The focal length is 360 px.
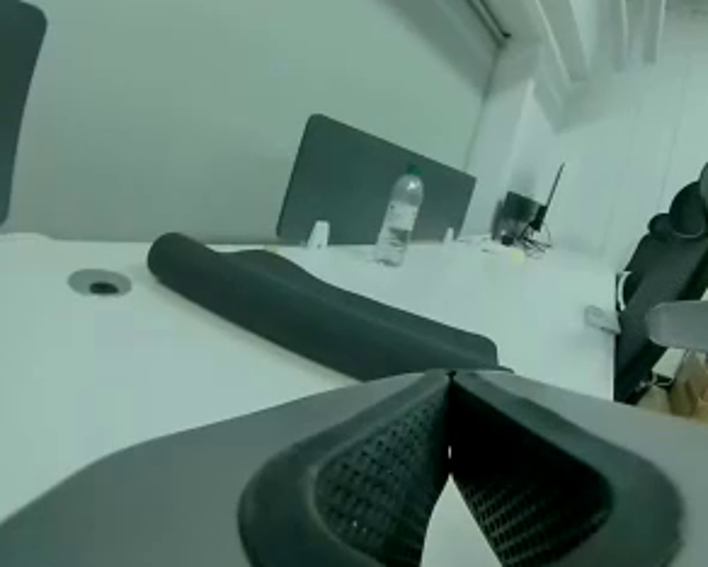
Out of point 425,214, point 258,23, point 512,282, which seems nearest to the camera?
point 258,23

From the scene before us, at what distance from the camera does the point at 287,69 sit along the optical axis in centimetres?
81.4

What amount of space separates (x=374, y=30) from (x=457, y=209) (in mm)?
649

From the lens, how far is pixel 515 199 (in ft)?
5.55

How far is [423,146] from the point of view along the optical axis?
136.1 centimetres

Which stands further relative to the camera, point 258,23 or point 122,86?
point 258,23

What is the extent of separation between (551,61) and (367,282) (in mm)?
1914

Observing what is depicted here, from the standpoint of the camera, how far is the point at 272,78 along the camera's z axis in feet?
2.62

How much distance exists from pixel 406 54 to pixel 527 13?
2.422ft

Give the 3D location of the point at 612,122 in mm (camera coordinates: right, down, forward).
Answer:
(1759, -1061, 1928)

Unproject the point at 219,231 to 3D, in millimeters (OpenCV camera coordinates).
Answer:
(-325, -116, 888)

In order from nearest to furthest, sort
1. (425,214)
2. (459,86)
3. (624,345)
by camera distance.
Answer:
1. (624,345)
2. (425,214)
3. (459,86)

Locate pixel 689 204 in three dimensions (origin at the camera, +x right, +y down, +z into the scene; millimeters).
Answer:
(727, -137, 577)

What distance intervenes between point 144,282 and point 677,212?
1002 mm

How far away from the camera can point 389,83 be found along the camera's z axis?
1080 millimetres

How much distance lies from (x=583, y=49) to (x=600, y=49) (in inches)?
20.62

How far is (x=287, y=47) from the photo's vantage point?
78.1 centimetres

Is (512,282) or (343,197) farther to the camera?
(512,282)

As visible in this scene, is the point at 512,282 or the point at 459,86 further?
the point at 459,86

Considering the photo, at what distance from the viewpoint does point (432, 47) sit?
1154 mm

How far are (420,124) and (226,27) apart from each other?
832mm

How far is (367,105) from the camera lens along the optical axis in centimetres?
105.7

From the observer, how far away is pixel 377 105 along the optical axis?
108.3cm
